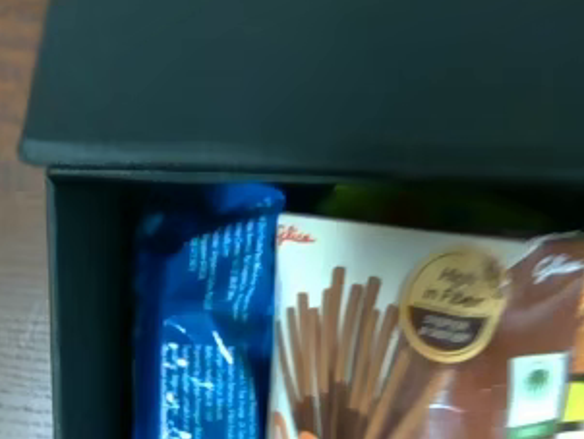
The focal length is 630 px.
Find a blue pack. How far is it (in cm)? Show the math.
Position in the image: (202, 339)
Opposite edges: (135, 404), (263, 411)
Size in pixels = √((263 - 135)² + (411 - 404)²) = 128 px
Actual size ≈ 3.7 cm
Depth = focal length · actual size / size in pixels = 630 · 3.7 / 128 = 18.2 cm
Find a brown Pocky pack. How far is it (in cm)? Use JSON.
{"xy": [426, 323], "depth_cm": 14.1}
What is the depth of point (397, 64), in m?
0.129
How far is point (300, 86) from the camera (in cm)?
12.9
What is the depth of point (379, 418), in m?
0.148
